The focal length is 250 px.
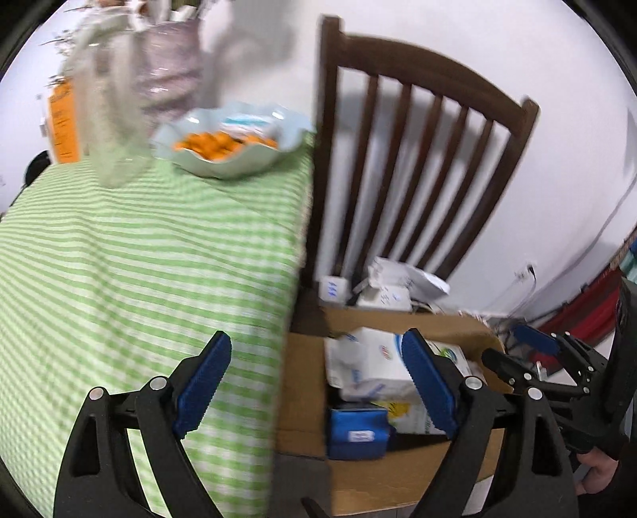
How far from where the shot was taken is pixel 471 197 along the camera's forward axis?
0.411m

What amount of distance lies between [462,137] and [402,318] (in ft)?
1.067

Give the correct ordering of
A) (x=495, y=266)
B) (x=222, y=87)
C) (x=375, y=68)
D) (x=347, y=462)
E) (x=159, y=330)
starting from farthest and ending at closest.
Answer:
(x=495, y=266) → (x=222, y=87) → (x=375, y=68) → (x=347, y=462) → (x=159, y=330)

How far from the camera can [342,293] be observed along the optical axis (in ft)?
1.761

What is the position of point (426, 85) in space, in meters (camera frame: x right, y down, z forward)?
(0.169, -0.276, 0.266)

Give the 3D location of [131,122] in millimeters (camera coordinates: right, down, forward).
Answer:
(-269, -214, 236)

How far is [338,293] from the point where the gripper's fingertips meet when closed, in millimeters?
410

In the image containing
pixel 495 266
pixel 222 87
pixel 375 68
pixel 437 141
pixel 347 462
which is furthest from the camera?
pixel 495 266

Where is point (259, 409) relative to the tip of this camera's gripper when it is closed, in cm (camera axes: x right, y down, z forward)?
(-3.5, 5.6, 0.6)

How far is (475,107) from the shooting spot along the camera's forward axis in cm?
27.3

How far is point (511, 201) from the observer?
1.700 feet

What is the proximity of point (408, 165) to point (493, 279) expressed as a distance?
27.56 inches

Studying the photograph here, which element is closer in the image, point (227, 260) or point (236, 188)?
point (227, 260)

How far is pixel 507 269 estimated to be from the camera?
0.722 m

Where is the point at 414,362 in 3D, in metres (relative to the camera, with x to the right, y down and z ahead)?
(0.042, 0.040, 0.093)

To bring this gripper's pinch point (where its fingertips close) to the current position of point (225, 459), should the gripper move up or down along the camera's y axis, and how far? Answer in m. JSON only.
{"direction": "down", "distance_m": 0.085}

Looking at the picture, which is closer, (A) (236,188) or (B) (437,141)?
(A) (236,188)

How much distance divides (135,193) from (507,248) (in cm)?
98.4

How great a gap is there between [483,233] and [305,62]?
67.0 centimetres

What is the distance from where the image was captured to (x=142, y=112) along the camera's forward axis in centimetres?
24.7

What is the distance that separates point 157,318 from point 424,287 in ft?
1.781

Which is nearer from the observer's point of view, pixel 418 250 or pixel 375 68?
pixel 375 68

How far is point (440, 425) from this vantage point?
0.200 feet

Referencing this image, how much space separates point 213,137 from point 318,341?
1.004ft

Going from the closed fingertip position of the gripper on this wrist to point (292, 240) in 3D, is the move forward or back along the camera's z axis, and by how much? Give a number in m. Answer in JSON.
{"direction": "forward", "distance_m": 0.102}

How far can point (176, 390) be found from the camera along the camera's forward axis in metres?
0.064

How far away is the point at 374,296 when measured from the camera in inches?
20.54
